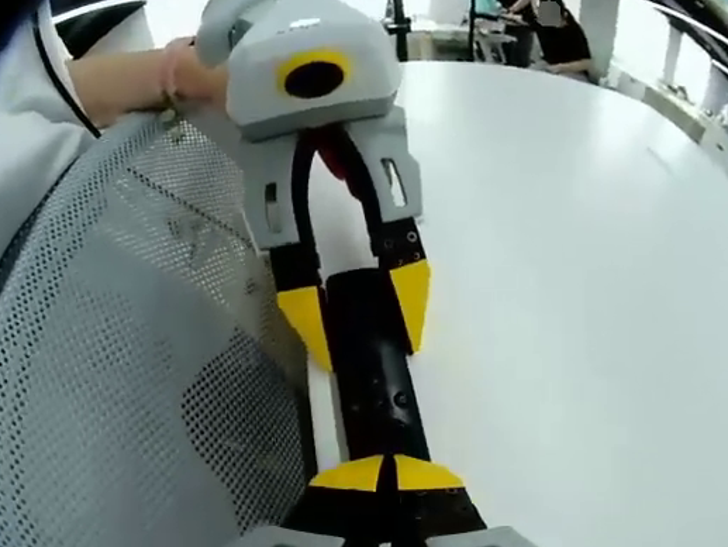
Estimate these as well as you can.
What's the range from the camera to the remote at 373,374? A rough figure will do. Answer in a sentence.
In camera coordinates, the remote at 373,374 has a depth of 14 cm.
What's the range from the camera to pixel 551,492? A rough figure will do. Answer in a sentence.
In camera coordinates, pixel 551,492 has a depth of 10 cm.
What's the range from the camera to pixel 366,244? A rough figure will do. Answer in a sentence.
In camera coordinates, pixel 366,244 has a depth of 22 cm.
